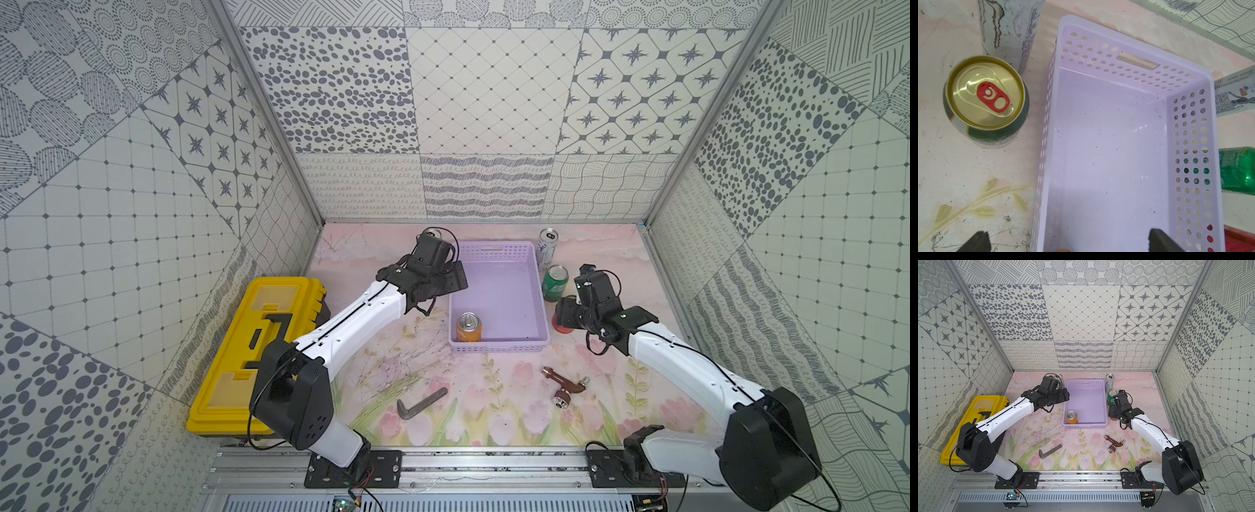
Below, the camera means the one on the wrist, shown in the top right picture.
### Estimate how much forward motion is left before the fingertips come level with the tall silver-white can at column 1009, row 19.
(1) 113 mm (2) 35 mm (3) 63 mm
1

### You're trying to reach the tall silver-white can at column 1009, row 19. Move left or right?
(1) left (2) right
1

